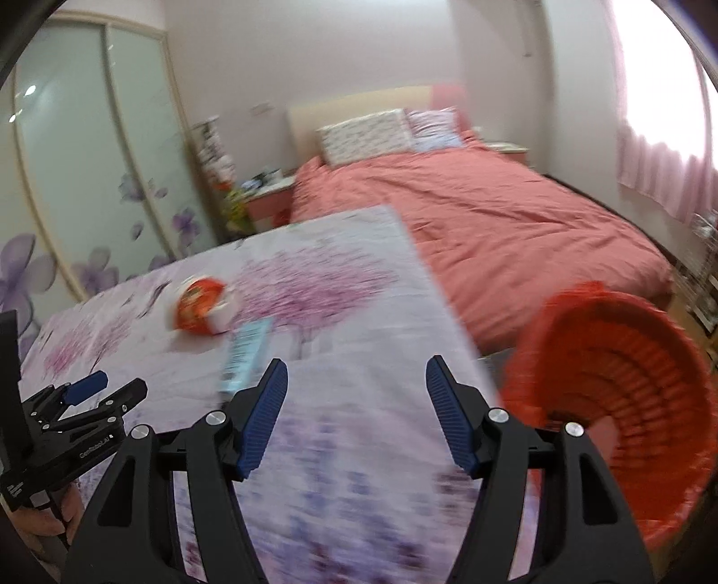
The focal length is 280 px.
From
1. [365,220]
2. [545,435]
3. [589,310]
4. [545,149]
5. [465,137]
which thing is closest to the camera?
[545,435]

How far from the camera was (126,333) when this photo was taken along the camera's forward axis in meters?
0.325

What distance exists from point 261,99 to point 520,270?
2215 millimetres

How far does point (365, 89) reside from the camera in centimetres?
181.1

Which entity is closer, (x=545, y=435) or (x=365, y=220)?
(x=545, y=435)

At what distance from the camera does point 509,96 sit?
6.130ft

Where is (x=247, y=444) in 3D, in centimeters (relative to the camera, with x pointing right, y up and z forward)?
(-3.3, -4.5, 6.9)

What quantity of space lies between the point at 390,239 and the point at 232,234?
2223 millimetres

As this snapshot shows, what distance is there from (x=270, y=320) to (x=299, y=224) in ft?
0.807

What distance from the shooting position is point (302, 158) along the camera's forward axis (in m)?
1.992

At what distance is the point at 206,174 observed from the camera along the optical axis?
193.1 cm

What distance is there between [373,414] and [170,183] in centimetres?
209.4

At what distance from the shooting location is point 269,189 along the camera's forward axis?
74.37 inches

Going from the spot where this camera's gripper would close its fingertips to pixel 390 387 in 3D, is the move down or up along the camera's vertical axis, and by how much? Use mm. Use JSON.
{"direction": "down", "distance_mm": 34}

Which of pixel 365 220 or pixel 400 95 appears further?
pixel 400 95

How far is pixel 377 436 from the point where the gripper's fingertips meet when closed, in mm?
74

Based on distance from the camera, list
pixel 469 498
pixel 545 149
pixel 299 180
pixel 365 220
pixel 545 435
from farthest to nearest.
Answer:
pixel 545 149, pixel 299 180, pixel 365 220, pixel 469 498, pixel 545 435

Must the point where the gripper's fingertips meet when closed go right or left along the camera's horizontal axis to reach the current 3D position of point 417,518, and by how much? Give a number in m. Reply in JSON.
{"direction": "right", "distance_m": 0.033}

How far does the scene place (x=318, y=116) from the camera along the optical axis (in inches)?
72.17

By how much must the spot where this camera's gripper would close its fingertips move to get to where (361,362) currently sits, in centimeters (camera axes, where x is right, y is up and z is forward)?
(0.1, -2.0, 9.4)

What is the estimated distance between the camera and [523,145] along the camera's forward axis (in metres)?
2.183

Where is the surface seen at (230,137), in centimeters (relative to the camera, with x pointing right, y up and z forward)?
(-106.9, 130.2, 186.9)

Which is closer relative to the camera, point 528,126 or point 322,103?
point 322,103

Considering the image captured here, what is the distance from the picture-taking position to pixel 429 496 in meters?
0.131

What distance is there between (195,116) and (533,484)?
2.691 m

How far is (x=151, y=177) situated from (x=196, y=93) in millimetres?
961

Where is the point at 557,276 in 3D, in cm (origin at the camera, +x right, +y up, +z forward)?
(52.3, 4.3, 59.4)
